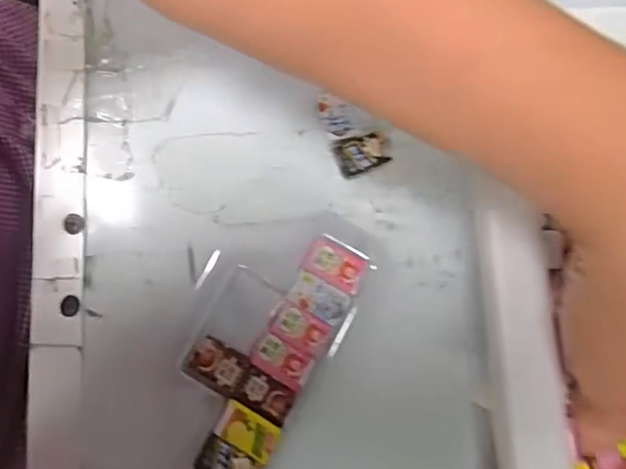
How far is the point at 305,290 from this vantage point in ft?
0.95

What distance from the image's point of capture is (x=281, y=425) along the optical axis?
0.926 feet

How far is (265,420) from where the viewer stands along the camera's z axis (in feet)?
0.93

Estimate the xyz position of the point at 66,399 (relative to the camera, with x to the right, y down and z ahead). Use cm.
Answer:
(-11.5, 7.6, 27.4)

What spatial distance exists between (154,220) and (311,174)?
0.269 ft

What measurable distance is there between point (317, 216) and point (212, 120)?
2.81 inches

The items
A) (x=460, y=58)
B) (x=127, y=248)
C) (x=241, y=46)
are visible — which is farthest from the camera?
(x=127, y=248)

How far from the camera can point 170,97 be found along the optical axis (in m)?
0.29

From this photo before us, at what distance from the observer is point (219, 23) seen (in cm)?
19.1

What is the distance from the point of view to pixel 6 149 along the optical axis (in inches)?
12.32

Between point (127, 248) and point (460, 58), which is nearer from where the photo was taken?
point (460, 58)

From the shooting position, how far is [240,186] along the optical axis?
29.6 cm

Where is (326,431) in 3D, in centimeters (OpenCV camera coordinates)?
(0.3, 8.6, 29.4)

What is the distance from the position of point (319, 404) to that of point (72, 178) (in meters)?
0.16

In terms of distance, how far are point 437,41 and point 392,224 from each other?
148 mm

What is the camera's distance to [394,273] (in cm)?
30.5

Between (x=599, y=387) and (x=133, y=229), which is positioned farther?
(x=133, y=229)

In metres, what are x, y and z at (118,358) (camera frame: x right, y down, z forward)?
(-0.093, 0.058, 0.282)

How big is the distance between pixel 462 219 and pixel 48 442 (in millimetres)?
222

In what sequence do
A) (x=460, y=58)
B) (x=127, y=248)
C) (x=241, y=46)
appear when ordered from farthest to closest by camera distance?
(x=127, y=248)
(x=241, y=46)
(x=460, y=58)

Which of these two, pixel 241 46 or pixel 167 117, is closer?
pixel 241 46

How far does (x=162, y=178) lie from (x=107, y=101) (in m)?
0.05

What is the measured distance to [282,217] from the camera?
0.979 feet
